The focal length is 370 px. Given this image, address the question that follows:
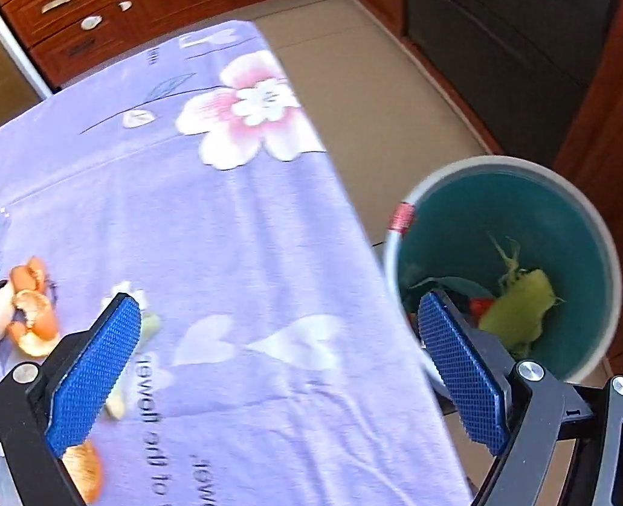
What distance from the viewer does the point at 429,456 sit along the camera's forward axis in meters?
0.19

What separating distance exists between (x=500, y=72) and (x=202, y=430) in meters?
0.74

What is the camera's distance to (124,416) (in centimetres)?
21.4

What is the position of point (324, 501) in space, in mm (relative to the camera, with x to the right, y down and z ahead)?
(11, 148, 183)

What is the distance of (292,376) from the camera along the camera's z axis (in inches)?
8.64

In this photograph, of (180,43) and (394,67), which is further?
(394,67)

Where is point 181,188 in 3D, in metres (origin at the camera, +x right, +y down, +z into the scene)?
(-0.108, -0.052, 0.292)

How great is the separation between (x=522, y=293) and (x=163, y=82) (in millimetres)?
476

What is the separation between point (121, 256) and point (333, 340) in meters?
0.18

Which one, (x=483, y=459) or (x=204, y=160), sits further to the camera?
(x=483, y=459)

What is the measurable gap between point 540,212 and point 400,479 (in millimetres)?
302

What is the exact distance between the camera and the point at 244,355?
0.23m

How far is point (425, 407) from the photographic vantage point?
20.1 cm

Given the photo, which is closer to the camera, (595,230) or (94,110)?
(595,230)

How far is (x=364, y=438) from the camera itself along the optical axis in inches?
7.79

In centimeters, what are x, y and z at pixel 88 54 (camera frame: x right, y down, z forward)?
(-85.5, -73.9, 108.1)

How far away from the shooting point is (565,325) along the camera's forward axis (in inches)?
13.11

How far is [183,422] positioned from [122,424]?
0.153 feet

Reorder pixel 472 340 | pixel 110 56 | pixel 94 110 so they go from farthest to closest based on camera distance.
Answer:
pixel 110 56
pixel 94 110
pixel 472 340

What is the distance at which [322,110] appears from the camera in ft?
3.18

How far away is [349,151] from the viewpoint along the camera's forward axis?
2.956 ft

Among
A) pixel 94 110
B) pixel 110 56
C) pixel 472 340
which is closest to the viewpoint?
pixel 472 340

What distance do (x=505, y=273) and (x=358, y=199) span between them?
47.8cm
